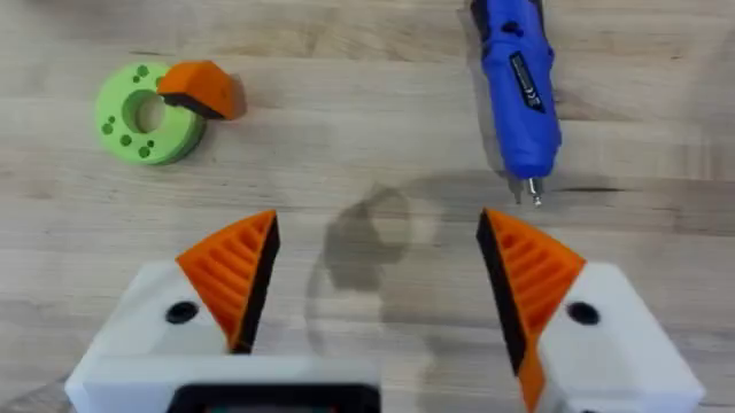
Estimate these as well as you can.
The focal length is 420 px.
1. Give me the depth of the blue screwdriver located at [517, 75]. In inches, please. Answer in a sentence.
The camera is 12.5 inches from the blue screwdriver located at [517, 75].
2. what is distance between the blue screwdriver located at [517, 75] and pixel [23, 149]
In inches, please. Tell me briefly.
Around 17.0 inches, point to point.
3. From where this photo was taken, how far away is pixel [703, 178]? In inches, please. Tell me briefly.
Depth: 13.7 inches.
4. Which is more close to camera, pixel [512, 138] or pixel [23, 149]? Answer in a sentence.
Pixel [512, 138] is the nearer one.
5. I'd like to know the distance between pixel [512, 138] and pixel [101, 211]. In inches, please. Tell me briefly.
~14.1 inches
6. How far off is pixel [682, 194] from whoever took this picture? In inches, please. Answer in a sentence.
The camera is 13.8 inches from pixel [682, 194].
7. camera to pixel [101, 211] distance pls
In inches, please. Answer in a sentence.
That's 14.8 inches.
8. How far from pixel [703, 178] is pixel [329, 152]? In inches, please. Tell me briefly.
Best guess: 12.4 inches.
